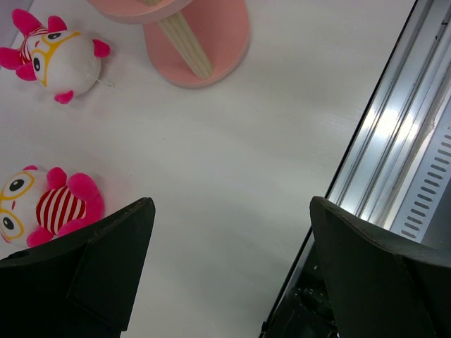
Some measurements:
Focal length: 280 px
Q: Gripper's leading side when heading for the pink-legged toy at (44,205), camera view: left or right?
A: Left.
Q: To centre the pink-legged toy in the photo, should the pink-legged toy be slid right or left, as seen from the camera?
A: Right.
Q: With sorted(objs, key=lambda o: -o.x), would the striped shirt at (58,207) appear after or before a detection at the image's centre column?
A: After.
